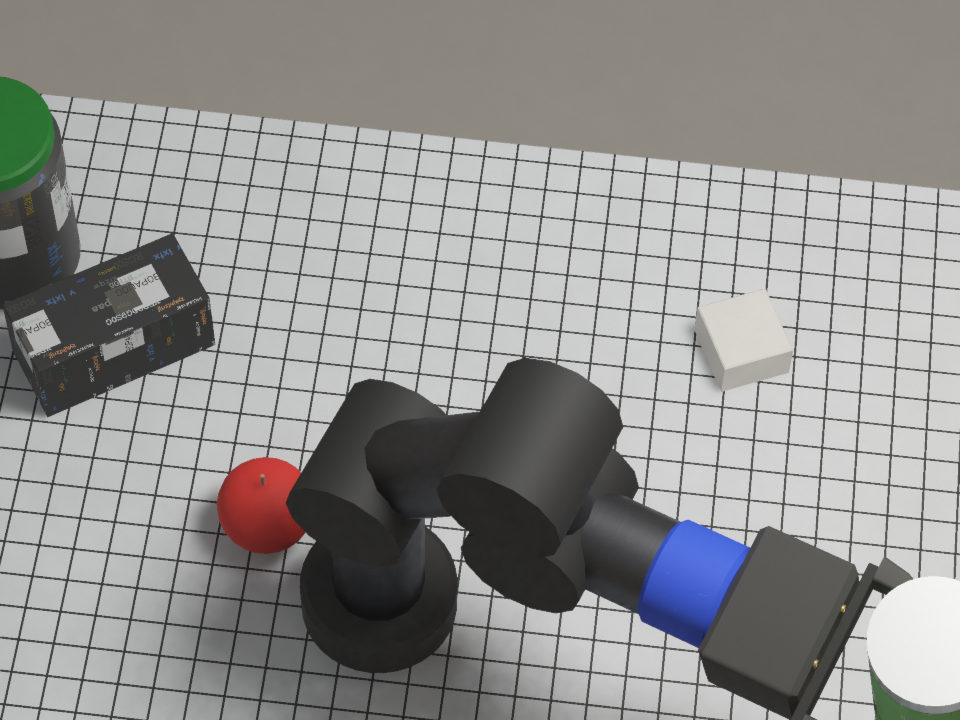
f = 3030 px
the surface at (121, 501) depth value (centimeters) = 191
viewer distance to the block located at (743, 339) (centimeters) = 194
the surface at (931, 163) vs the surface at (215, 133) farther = surface at (931, 163)
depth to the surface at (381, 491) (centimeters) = 169
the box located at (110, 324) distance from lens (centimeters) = 191
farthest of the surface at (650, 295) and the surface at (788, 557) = surface at (650, 295)
